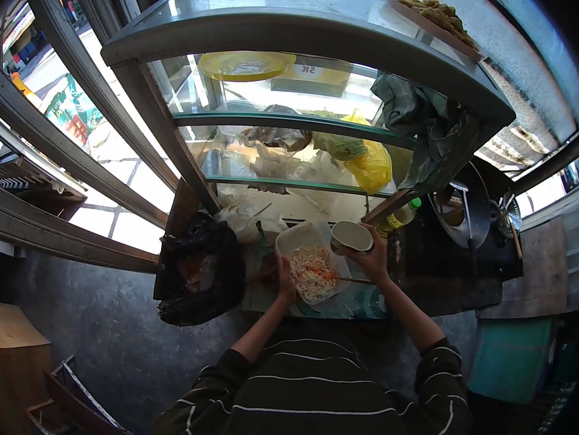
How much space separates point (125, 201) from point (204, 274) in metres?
0.249

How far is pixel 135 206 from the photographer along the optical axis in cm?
40.8

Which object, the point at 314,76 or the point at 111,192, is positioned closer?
the point at 111,192

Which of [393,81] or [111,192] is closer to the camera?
[393,81]

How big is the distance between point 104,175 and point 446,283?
101.8cm

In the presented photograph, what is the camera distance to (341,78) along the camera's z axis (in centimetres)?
46.7

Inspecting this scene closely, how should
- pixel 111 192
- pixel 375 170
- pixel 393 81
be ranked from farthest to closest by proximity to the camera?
1. pixel 375 170
2. pixel 111 192
3. pixel 393 81

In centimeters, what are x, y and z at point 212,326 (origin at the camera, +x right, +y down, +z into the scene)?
(-47.6, 68.3, 121.3)

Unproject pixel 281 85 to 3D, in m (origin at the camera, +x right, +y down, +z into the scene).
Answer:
(-0.016, -0.339, 0.502)

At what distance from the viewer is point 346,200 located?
27.69 inches

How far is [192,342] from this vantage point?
117.4 centimetres

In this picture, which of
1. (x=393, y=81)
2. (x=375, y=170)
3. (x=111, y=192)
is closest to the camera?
(x=393, y=81)

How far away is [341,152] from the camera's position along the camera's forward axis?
46.0 centimetres

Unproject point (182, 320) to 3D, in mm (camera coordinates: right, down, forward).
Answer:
(-247, 241, 438)

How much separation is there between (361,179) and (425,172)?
0.582 ft

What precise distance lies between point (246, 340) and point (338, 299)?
340mm

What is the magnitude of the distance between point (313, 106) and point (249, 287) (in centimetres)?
55.2

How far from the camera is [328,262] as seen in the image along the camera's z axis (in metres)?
0.592

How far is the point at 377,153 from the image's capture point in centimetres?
52.3

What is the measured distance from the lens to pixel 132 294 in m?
1.206

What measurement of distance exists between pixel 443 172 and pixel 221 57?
45.0 centimetres

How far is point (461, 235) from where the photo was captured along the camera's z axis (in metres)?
0.552

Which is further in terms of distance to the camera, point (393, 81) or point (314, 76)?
point (314, 76)
